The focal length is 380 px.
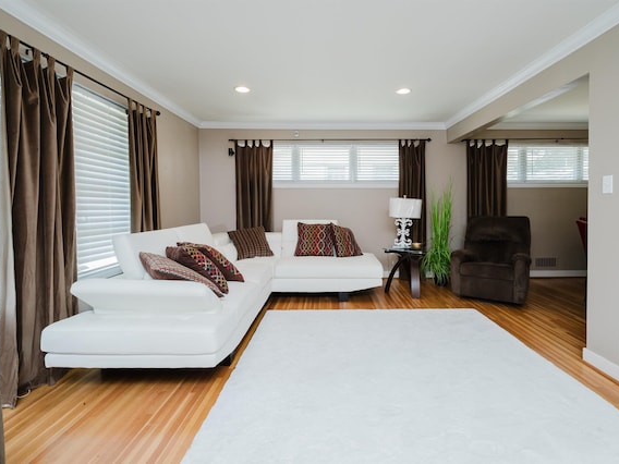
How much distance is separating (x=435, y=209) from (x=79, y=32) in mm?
4596

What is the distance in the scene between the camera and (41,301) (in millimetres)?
2495

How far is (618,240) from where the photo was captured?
7.98ft

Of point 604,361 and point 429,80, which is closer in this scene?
point 604,361

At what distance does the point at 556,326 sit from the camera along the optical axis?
3.50 meters

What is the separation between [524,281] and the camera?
4118mm

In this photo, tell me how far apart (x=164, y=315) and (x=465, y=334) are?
246cm

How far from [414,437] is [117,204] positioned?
3203 millimetres

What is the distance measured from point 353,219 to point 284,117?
185 cm

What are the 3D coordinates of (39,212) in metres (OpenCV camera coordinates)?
(-1.76, -0.12, 2.49)

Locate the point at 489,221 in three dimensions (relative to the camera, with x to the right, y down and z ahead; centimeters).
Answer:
(238, -14, 492)

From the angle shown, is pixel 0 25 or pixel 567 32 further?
pixel 567 32

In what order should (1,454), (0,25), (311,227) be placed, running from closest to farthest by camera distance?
(1,454), (0,25), (311,227)

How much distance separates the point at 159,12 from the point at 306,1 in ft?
3.20

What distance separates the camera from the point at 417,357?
276cm

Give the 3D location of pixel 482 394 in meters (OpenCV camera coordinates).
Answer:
(1.02, 0.96, 2.19)

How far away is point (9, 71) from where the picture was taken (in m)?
2.24

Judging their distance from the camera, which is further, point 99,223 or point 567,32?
point 99,223

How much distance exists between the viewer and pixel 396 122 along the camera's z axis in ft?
18.6

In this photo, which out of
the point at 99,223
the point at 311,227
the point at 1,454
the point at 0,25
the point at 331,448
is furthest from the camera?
the point at 311,227

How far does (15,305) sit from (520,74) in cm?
439

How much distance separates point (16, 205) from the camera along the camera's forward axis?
2.30 metres

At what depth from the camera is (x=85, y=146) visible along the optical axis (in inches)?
124
